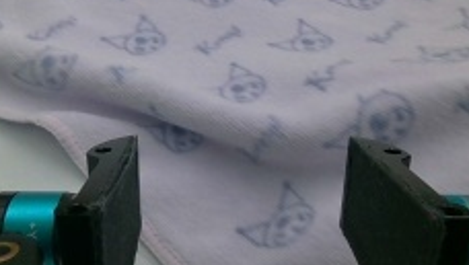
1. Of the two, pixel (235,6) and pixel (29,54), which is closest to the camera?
pixel (29,54)
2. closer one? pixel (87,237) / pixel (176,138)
pixel (87,237)
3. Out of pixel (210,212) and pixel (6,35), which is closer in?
pixel (210,212)
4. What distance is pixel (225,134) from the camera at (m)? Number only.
0.174
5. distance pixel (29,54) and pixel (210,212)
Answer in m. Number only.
0.107
